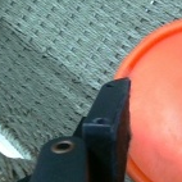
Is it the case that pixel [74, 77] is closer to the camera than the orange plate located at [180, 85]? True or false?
False.
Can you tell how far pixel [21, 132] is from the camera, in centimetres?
22.6 cm.
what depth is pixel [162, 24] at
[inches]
9.8 in.
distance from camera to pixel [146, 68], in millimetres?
221 mm.
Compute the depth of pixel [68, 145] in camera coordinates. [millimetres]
74 mm.
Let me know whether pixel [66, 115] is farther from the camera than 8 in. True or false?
True.
